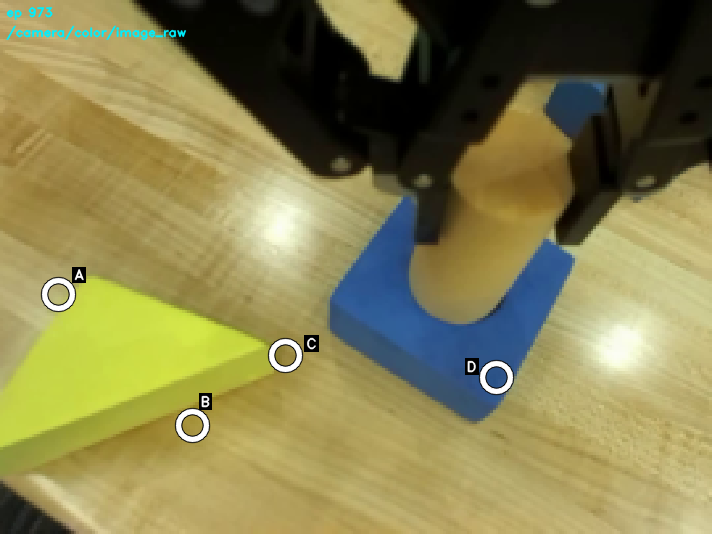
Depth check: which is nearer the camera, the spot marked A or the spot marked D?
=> spot marked D
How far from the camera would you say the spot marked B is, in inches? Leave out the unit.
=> 8.7
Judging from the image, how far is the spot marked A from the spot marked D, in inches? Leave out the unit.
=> 7.3
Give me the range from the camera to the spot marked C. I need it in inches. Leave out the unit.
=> 9.3
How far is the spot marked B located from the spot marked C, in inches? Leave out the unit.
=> 1.8
